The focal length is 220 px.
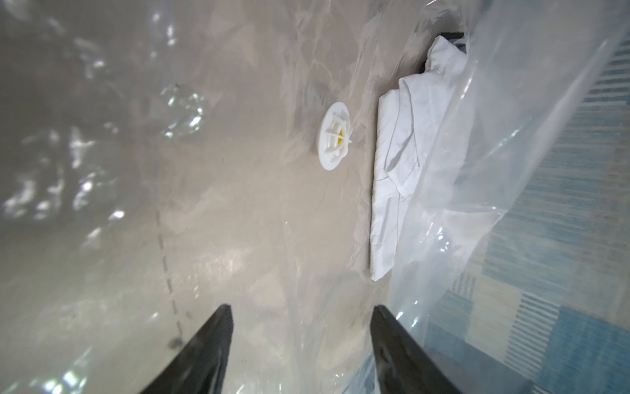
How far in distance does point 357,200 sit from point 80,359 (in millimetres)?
243

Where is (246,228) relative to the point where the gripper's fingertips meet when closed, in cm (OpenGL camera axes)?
(-4.5, 2.5, -7.0)

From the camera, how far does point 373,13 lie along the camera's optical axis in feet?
0.721

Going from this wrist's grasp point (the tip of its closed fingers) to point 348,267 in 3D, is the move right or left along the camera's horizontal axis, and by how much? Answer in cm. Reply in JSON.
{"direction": "right", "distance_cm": 5.2}

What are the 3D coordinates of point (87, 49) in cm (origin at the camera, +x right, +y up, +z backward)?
(-9.4, 5.7, -9.4)

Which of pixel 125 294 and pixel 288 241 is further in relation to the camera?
pixel 288 241

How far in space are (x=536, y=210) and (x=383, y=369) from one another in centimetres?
64.0

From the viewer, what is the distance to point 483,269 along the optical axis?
58.1cm

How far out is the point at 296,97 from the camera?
174mm

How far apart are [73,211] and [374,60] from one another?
265 mm

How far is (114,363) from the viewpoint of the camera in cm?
12.2

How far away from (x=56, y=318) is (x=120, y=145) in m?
0.082

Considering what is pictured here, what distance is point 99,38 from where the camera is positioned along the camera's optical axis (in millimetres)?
96

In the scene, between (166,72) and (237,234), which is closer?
(166,72)

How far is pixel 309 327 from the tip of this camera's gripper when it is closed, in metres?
0.175

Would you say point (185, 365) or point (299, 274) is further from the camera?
point (299, 274)

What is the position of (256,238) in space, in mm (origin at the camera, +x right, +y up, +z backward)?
(-40, -34, -172)

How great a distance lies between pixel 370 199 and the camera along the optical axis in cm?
28.6

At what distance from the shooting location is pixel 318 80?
186 mm

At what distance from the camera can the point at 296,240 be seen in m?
0.204

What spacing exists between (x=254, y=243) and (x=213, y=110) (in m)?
0.094

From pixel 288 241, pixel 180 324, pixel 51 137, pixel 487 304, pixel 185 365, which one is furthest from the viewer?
pixel 487 304

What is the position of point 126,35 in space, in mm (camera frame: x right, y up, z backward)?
(-84, 68, -101)

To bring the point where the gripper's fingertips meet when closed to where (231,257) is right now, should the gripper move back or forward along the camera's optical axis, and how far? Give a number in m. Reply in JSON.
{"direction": "forward", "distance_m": 0.065}

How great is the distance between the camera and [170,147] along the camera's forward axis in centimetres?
12.2

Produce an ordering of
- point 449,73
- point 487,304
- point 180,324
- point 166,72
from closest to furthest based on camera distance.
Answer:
point 166,72 → point 180,324 → point 449,73 → point 487,304
